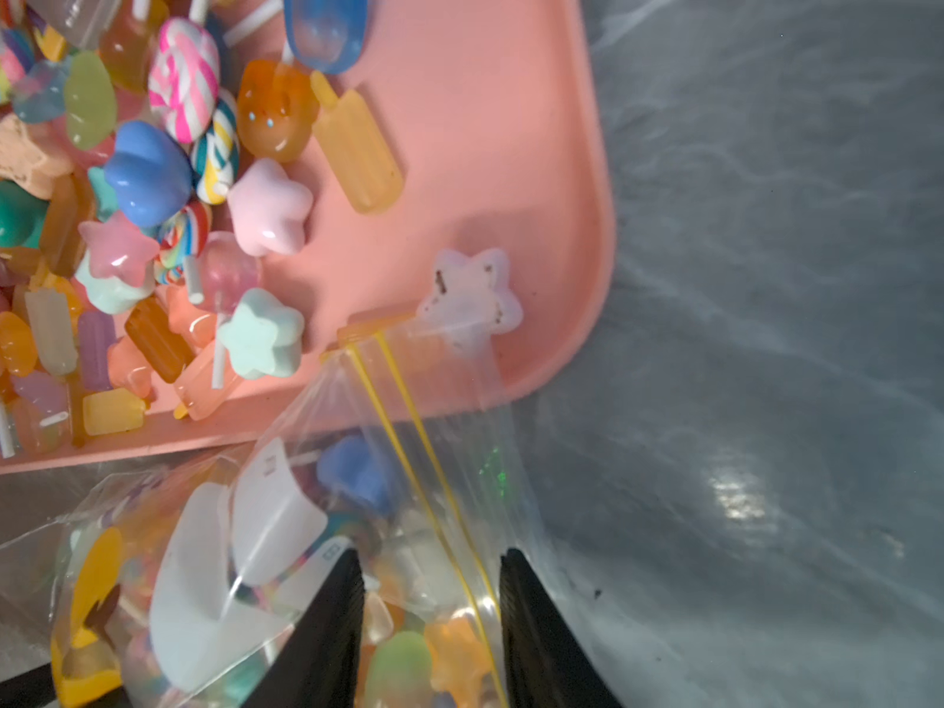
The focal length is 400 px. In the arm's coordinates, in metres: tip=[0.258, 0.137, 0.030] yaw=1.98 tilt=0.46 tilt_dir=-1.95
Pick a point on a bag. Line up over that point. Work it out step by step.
Bag: pixel (306, 538)
Going straight down, the gripper lands at: (455, 526)
Error right in the picture ≈ -0.022 m
Error up in the picture ≈ 0.015 m (as if seen from straight overhead; perspective puts the point's pixel below the landing spot)
Picture right, in the arm's axes = (cos(yaw), sin(yaw)) = (cos(1.98), sin(1.98)) = (-0.398, 0.917)
Picture up, in the arm's axes = (-sin(yaw), cos(yaw)) = (-0.917, -0.398)
Move = error right * picture right + error up * picture up = -0.022 * (-0.398, 0.917) + 0.015 * (-0.917, -0.398) = (-0.005, -0.026) m
New position = tip + move = (0.258, 0.137) + (-0.005, -0.026) = (0.253, 0.111) m
Length of the move = sqrt((-0.005)^2 + (-0.026)^2) = 0.026 m
Lined up before moving (within 0.02 m)? 0.026 >= 0.02, so no
